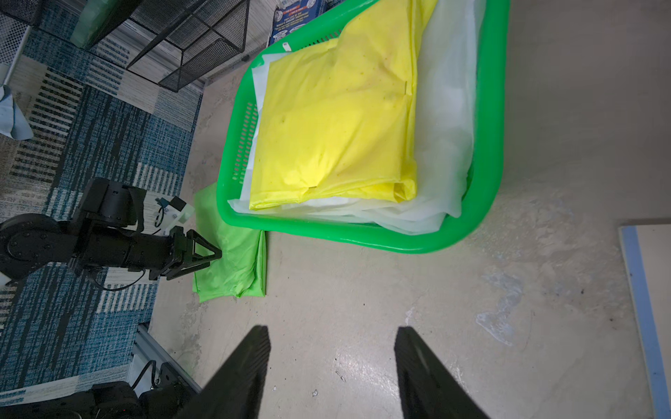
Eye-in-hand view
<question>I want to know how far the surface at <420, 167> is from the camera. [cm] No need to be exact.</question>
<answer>20 centimeters</answer>
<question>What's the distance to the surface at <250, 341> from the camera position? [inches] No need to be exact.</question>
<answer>3 inches</answer>
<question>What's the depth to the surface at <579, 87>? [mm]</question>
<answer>219 millimeters</answer>
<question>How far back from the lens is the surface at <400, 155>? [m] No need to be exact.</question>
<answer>0.19 meters</answer>
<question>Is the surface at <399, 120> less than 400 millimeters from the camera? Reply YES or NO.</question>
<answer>YES</answer>
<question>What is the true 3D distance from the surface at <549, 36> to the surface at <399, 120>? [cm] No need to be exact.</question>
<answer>19 centimeters</answer>
